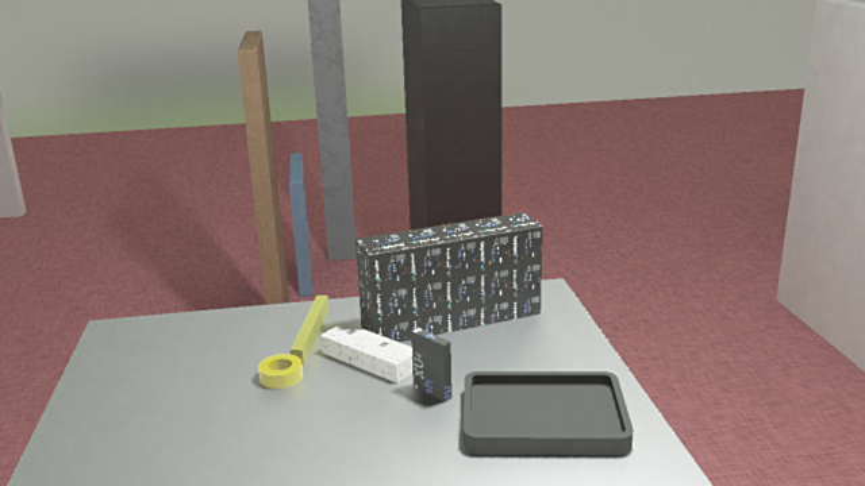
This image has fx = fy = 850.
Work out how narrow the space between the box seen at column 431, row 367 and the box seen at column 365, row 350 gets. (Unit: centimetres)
roughly 2.1 cm
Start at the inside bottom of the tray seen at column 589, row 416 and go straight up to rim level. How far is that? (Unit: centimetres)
roughly 1.4 cm
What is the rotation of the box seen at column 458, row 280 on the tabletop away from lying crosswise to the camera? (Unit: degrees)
roughly 21 degrees
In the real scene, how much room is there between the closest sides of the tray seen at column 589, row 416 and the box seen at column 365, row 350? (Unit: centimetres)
roughly 8.2 cm
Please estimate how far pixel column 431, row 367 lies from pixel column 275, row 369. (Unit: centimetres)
roughly 22.4 cm
